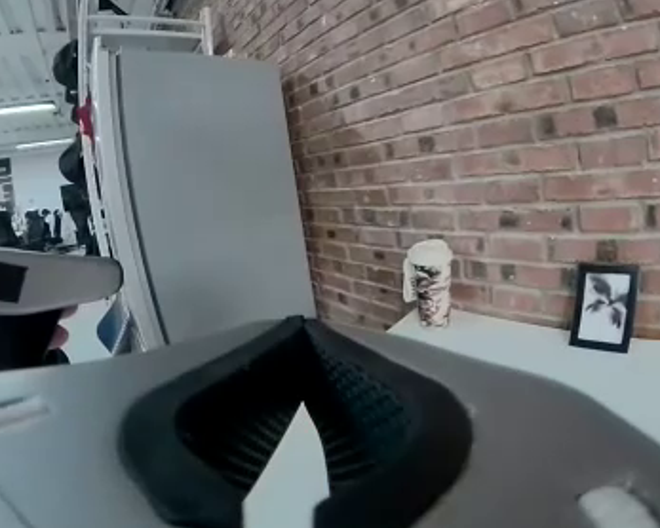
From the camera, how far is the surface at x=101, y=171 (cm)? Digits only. 52.6
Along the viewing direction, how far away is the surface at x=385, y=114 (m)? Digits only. 0.636
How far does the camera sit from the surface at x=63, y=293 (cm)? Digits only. 11.3
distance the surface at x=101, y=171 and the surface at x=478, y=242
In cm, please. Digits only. 87.2
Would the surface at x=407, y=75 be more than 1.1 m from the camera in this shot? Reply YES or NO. NO
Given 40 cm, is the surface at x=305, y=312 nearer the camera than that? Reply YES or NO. NO
